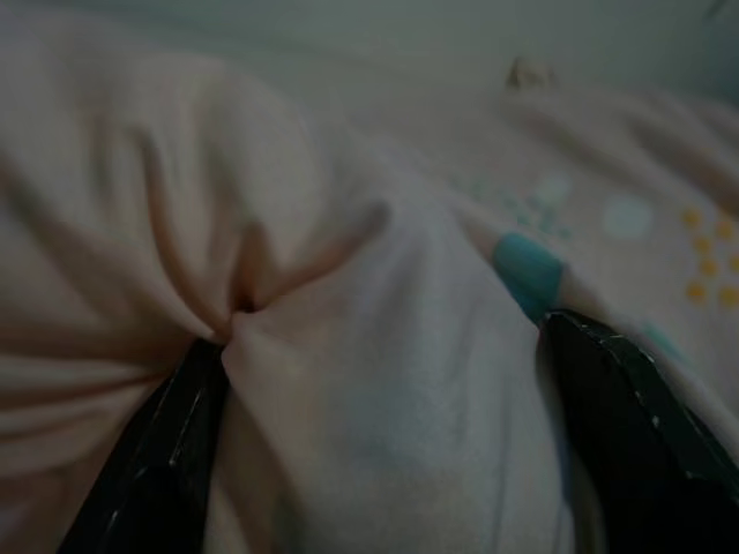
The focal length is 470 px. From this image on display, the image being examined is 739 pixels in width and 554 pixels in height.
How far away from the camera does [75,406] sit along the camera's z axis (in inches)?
3.47

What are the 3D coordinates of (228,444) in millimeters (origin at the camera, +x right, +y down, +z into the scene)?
(-24, 28, 78)

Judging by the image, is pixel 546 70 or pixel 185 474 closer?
pixel 185 474

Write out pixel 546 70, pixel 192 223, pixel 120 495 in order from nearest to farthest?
pixel 120 495
pixel 192 223
pixel 546 70

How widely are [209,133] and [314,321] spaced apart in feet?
0.143

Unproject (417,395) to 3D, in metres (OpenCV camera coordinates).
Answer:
(0.007, 0.018, 0.071)

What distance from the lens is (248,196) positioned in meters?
0.090

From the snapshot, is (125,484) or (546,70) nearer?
(125,484)

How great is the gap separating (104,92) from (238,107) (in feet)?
0.082

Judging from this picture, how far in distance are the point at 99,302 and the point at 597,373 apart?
3.43 inches

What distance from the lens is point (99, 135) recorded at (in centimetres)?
8.3

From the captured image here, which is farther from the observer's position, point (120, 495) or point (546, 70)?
point (546, 70)

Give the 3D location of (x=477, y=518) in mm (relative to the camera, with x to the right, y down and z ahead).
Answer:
(14, 34, 65)

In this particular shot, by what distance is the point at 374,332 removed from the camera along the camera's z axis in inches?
3.06

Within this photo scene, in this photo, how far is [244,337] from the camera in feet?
0.271

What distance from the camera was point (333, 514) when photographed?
2.53 inches

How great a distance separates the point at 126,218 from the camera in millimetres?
81

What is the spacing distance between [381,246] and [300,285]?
0.017 meters

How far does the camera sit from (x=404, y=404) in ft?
0.228

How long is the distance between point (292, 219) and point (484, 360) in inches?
1.78

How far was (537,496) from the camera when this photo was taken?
7.5cm

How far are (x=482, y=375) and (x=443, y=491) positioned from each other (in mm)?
23

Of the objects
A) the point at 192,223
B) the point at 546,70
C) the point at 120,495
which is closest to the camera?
the point at 120,495
